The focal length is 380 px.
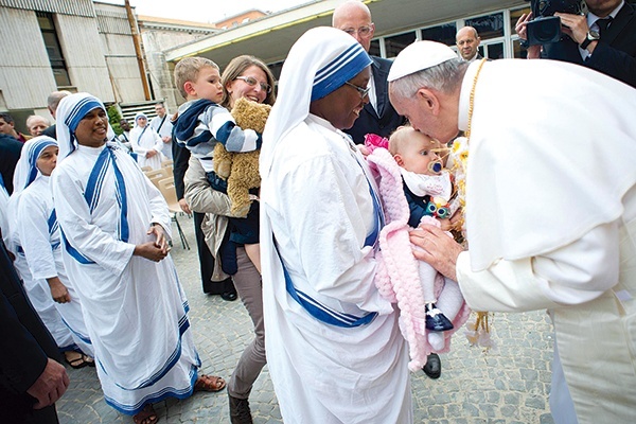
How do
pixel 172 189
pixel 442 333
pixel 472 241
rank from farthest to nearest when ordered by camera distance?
pixel 172 189 → pixel 442 333 → pixel 472 241

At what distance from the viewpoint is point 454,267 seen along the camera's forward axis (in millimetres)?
1522

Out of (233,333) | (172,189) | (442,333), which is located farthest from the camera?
(172,189)

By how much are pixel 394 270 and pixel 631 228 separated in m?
0.77

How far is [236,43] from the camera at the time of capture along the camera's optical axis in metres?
15.2

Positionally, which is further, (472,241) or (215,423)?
(215,423)

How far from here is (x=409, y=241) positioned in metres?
1.61

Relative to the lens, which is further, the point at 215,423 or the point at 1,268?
the point at 215,423

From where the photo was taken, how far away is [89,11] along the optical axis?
693 inches

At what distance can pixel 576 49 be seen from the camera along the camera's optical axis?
2.66m

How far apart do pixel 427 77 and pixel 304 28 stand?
1335 cm

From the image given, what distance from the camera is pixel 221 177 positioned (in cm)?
254

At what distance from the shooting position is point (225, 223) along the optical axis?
8.45ft

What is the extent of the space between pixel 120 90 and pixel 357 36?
1915 cm

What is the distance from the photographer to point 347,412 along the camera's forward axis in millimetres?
1669

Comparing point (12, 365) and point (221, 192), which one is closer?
point (12, 365)

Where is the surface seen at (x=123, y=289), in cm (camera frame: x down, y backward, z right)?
(55, -266, -137)

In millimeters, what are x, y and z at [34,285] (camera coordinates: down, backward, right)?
(767, -3936, -2952)

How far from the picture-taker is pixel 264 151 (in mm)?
1671

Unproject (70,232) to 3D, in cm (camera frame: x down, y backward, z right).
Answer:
(13, -246, -161)

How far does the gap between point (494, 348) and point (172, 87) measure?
20737 millimetres

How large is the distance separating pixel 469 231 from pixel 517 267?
185 millimetres

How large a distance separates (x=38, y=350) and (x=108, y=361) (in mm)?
1502
